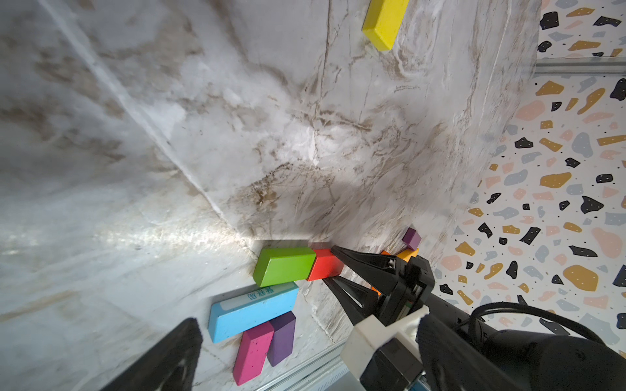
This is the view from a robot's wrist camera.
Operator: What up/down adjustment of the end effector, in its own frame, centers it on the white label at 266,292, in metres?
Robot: 0.080 m down
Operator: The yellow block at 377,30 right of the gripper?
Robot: Yep
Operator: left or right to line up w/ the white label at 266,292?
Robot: Left
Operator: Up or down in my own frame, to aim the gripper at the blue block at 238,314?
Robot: Down
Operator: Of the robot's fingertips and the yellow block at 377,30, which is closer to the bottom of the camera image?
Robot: The robot's fingertips
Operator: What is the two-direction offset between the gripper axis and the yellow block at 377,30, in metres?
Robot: 0.053 m right / 0.123 m up
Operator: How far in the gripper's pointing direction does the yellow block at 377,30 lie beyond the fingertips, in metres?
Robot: 0.147 m
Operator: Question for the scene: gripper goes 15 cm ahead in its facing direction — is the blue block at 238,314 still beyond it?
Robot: Nope
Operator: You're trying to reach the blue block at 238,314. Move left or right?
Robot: Left
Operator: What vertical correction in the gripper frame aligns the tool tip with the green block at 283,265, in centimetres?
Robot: 5.1 cm down
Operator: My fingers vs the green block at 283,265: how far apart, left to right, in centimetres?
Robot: 2.3 cm left
